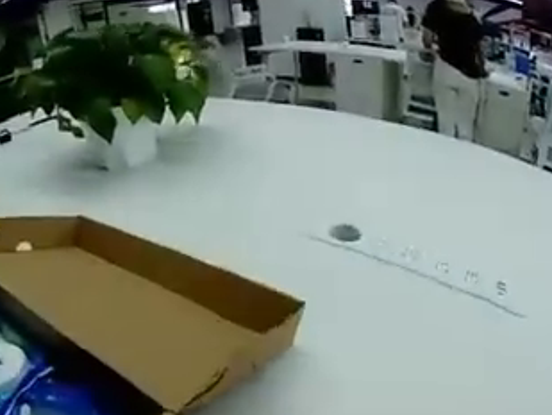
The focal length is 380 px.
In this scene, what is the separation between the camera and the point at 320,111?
1005 mm

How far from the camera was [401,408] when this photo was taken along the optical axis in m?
0.26

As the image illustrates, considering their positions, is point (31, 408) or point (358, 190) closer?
point (31, 408)

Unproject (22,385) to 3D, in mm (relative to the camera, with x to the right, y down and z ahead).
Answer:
(-176, 123, 199)

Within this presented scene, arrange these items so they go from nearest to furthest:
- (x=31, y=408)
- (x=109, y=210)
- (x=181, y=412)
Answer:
(x=181, y=412) → (x=31, y=408) → (x=109, y=210)

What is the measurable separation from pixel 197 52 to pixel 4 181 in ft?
1.69

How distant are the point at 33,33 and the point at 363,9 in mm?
5112

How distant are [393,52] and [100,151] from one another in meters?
3.06

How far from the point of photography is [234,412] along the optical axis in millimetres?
252

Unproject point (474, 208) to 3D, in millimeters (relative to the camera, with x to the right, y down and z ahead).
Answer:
(328, -15, 558)

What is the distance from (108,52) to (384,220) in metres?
0.49

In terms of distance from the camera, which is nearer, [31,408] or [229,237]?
[31,408]

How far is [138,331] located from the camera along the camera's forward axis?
0.794ft

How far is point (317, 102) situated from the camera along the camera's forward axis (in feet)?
14.08

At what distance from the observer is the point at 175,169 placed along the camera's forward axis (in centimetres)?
66.6

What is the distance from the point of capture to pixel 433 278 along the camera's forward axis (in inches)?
15.92

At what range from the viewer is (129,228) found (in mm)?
487

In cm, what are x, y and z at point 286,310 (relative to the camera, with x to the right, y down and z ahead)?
(1.0, 8.2, 30.1)

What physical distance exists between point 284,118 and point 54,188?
57.0 centimetres

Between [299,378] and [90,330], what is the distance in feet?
0.55

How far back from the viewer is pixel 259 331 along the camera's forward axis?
30.8 cm

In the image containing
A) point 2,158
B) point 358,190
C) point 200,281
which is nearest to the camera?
point 200,281

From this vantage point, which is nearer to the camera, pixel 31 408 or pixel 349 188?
pixel 31 408
